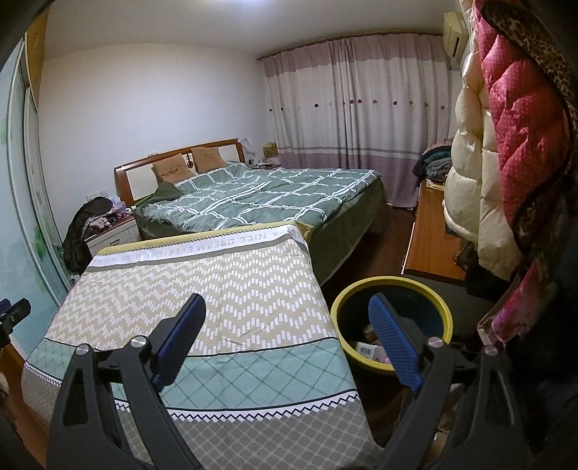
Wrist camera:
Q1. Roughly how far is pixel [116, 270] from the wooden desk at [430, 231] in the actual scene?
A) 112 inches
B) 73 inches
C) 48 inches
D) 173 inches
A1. C)

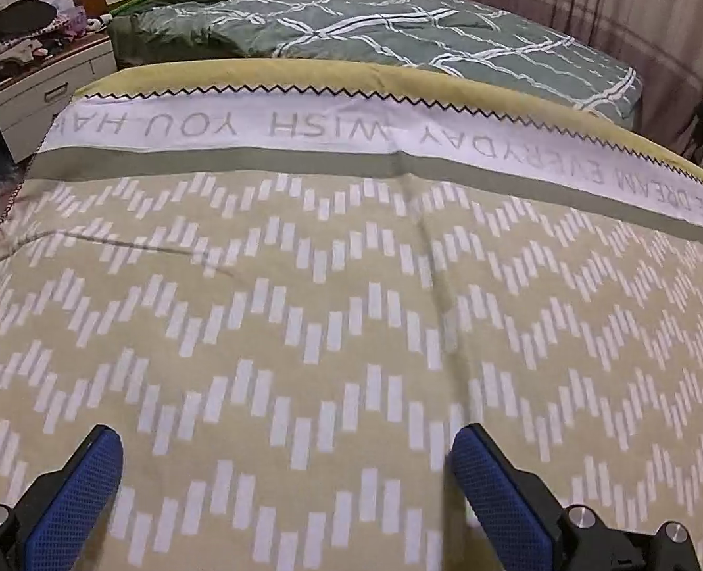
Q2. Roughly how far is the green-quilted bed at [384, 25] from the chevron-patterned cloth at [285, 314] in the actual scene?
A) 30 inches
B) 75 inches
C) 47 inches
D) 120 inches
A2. C)

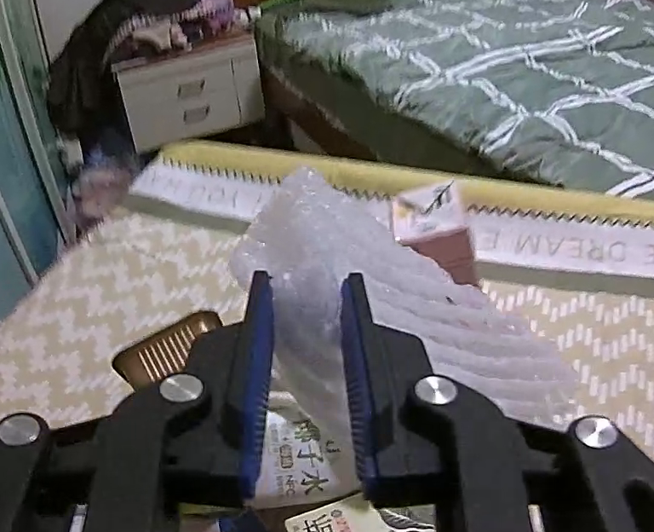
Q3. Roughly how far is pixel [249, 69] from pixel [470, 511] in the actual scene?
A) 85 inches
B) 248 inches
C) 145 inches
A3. A)

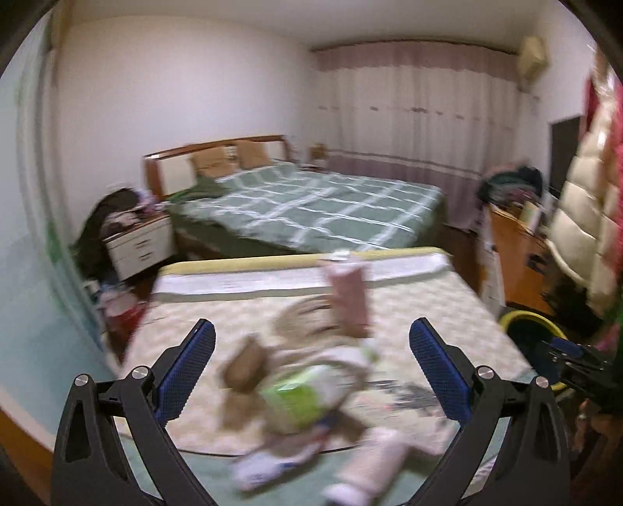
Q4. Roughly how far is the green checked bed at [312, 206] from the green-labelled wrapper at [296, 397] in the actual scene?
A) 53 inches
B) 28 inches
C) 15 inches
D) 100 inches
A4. A)

